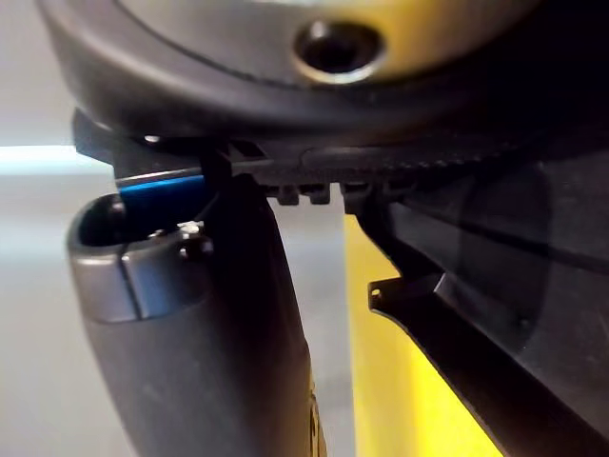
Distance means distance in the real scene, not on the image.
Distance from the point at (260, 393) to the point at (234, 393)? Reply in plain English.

That's roughly 0.3 inches.

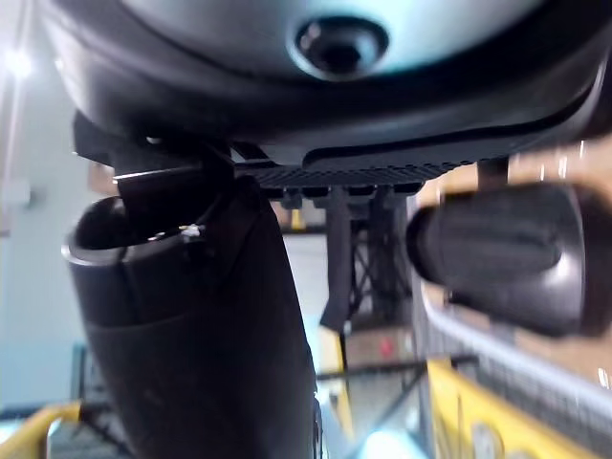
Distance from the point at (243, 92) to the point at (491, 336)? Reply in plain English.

That's roughly 15.9 inches.

